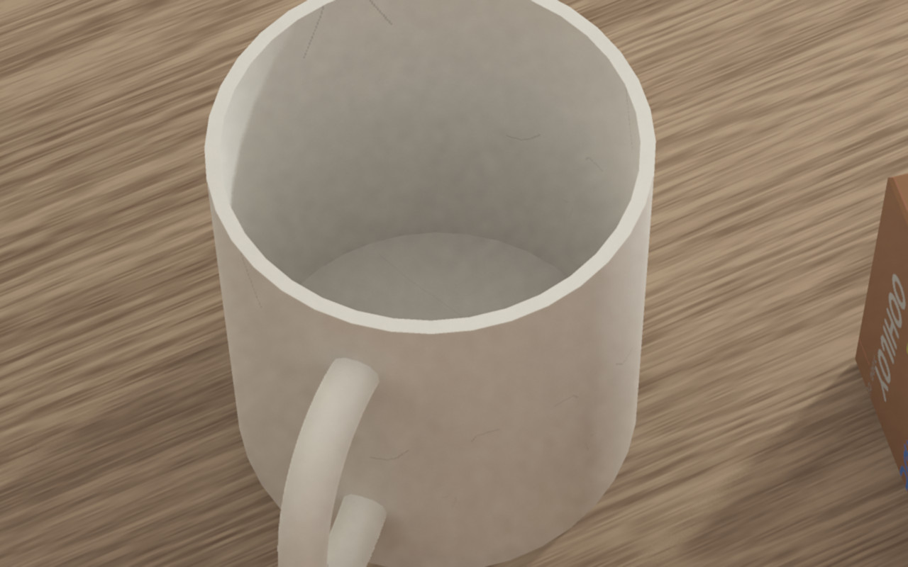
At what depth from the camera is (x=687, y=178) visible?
28.71 inches

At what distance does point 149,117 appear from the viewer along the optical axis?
0.741 m

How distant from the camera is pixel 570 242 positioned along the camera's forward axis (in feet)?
2.287

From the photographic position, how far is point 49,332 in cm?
70.7

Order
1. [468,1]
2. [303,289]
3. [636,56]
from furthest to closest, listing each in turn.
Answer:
[636,56], [468,1], [303,289]

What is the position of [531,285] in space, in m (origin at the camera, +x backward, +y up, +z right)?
(-0.708, 0.000, 0.018)

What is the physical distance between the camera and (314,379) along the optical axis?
0.619m

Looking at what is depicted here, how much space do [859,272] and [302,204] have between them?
13.0 cm

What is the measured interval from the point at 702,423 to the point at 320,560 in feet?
0.398

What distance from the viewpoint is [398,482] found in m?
0.641

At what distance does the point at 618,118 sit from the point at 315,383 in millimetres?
83

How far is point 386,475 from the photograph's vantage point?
640 millimetres

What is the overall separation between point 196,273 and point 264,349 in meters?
0.094

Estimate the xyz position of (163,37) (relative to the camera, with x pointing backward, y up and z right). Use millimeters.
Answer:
(-754, 60, -70)

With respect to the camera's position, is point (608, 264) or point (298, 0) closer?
point (608, 264)

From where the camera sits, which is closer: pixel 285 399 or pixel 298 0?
pixel 285 399

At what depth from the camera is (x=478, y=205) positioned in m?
0.705

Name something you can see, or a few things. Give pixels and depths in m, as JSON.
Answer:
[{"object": "mug", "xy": [431, 223], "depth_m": 0.713}]
